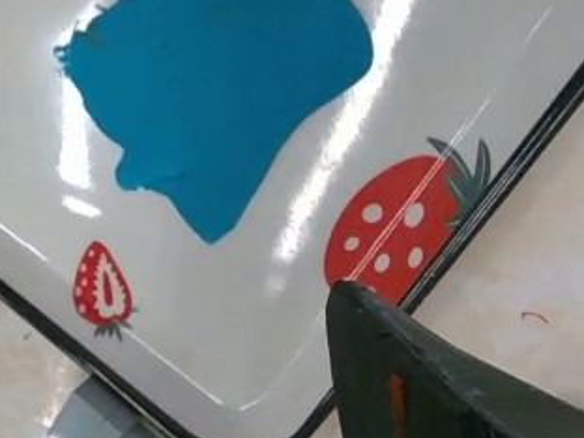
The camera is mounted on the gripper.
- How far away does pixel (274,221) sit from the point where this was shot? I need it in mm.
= 320
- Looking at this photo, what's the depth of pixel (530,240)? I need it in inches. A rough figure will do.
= 12
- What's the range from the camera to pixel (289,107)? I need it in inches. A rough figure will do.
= 12
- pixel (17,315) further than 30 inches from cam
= no
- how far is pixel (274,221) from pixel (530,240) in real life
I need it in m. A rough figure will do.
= 0.09
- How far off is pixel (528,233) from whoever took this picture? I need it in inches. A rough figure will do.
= 12
